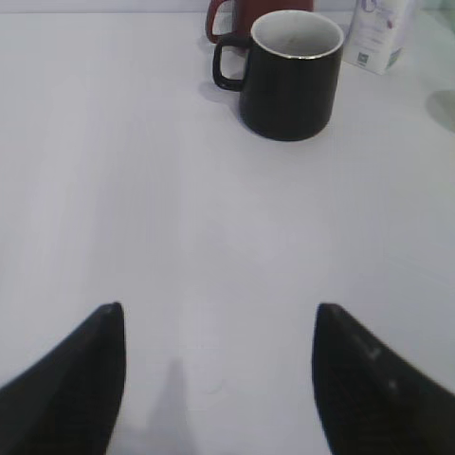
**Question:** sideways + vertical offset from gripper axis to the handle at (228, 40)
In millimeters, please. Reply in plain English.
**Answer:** The sideways and vertical offset from the gripper's axis to the handle at (228, 40) is 15 millimeters right and 65 millimeters up.

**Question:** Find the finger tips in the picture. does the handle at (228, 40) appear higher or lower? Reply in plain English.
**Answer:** The handle at (228, 40) is higher in the picture.

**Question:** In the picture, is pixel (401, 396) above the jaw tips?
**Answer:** No.

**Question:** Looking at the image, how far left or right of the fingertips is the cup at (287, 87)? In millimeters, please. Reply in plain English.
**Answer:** Measured left/right from the fingertips, the cup at (287, 87) sits 64 millimeters right.

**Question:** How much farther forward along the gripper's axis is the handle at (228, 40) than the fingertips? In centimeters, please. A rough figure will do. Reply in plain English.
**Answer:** The remaining forward travel before the fingers are even with the handle at (228, 40) is 35 centimeters.

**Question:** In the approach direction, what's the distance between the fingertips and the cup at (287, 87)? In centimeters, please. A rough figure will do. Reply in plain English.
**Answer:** Only counting the approach direction, the cup at (287, 87) is forward of the fingertip plane by 31 centimeters.

